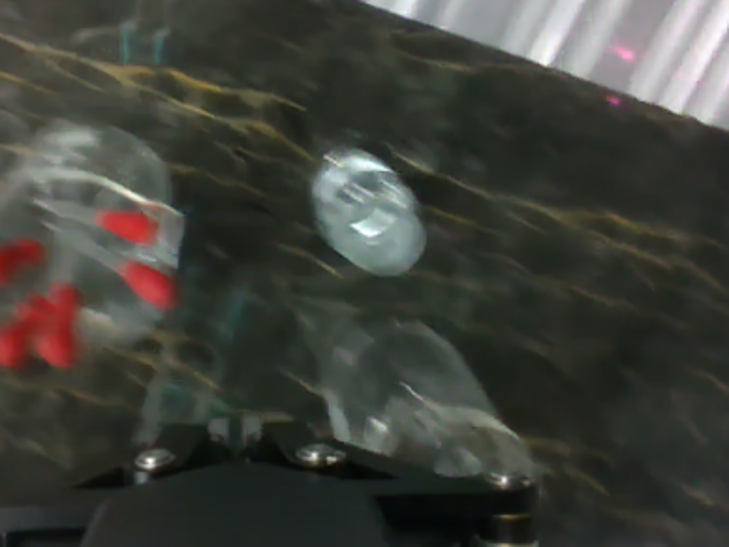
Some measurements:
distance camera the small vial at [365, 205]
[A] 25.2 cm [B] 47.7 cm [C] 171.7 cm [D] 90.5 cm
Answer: [B]
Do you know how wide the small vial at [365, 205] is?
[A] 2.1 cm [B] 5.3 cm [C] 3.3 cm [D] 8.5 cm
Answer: [B]
